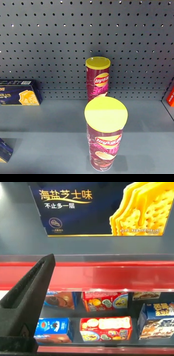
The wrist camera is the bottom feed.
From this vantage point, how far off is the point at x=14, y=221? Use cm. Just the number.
25.8
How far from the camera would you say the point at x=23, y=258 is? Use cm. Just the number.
21.4
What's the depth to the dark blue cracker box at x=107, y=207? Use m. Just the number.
0.185
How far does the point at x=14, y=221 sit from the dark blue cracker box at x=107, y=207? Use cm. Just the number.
15.2
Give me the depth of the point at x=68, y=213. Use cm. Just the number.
19.8
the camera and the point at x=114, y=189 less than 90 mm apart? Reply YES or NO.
NO
